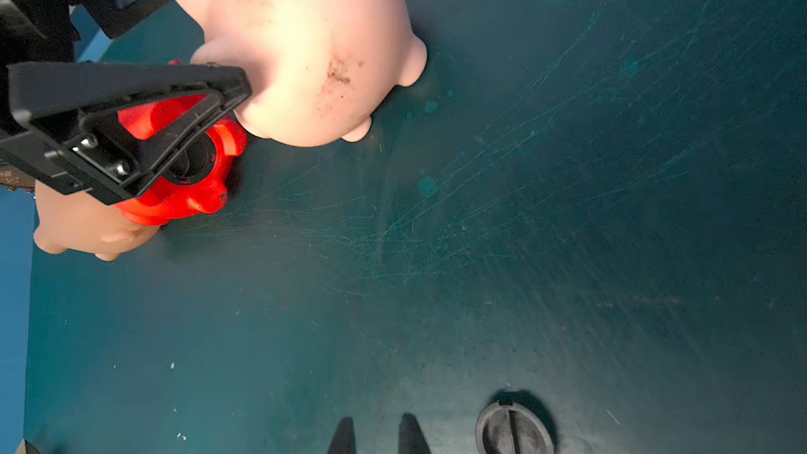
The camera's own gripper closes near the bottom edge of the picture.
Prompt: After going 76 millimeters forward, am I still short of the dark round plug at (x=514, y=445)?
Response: no

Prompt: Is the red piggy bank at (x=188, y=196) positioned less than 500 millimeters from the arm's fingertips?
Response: yes

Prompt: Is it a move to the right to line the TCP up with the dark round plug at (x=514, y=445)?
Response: yes

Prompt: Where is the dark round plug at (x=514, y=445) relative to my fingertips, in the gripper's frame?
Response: right 70 millimeters, then down 70 millimeters, then forward 52 millimeters

